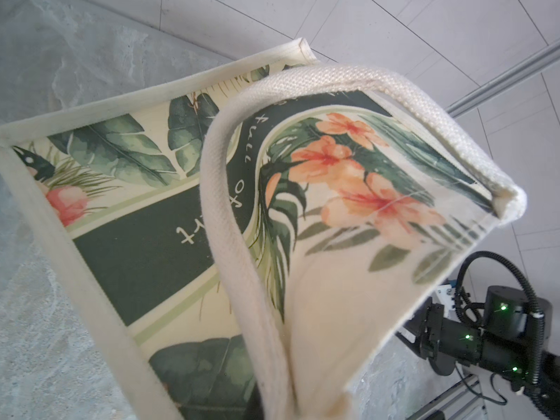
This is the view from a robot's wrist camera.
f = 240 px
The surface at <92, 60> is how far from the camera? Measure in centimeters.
Approximately 35.2cm.
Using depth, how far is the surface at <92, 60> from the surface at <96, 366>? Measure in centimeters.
Approximately 37.9cm.
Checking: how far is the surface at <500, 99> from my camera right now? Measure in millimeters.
Approximately 679mm.
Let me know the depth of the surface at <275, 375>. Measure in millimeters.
Approximately 76mm.
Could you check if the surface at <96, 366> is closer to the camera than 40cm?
Yes.
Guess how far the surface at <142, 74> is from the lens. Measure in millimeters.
Approximately 383mm.
